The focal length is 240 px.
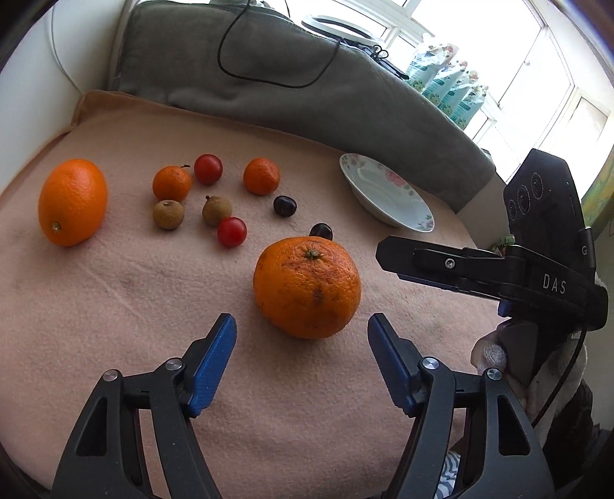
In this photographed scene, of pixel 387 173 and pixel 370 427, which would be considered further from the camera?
pixel 387 173

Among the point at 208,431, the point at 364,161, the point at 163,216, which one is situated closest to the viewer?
the point at 208,431

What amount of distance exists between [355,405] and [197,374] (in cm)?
11.9

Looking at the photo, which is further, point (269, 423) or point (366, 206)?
point (366, 206)

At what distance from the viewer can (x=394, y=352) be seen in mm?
80

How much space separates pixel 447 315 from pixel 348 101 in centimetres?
33.1

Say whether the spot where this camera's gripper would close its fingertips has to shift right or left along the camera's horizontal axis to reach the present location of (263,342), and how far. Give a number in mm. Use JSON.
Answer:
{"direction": "left", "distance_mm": 26}

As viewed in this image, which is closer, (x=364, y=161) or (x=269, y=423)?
(x=269, y=423)

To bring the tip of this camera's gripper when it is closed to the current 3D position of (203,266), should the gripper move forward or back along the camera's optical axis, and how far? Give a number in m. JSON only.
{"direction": "forward", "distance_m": 0.032}

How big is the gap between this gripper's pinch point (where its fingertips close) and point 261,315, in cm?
4.0

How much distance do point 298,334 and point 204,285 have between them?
74 mm

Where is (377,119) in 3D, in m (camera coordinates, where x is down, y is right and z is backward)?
(-0.224, 0.125, -0.330)

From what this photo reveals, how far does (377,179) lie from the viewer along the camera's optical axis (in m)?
0.38

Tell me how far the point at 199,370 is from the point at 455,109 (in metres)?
0.76

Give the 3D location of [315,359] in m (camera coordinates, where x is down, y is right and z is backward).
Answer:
(0.072, 0.009, -0.151)

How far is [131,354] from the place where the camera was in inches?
4.03

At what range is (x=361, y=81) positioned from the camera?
280mm

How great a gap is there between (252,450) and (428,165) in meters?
0.53

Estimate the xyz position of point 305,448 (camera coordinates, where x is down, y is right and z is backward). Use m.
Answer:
(0.115, 0.002, -0.106)

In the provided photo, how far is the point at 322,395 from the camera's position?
0.14 m

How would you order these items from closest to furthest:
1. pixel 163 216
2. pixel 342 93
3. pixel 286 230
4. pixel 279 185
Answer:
pixel 163 216
pixel 286 230
pixel 279 185
pixel 342 93

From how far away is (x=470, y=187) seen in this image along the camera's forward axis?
468 mm

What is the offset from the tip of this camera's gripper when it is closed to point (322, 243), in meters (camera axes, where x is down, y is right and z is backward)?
(-0.042, 0.013, -0.020)

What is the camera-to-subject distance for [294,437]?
109mm

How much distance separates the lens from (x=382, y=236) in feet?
0.97

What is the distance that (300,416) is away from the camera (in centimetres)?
12.0

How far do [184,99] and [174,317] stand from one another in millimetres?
331
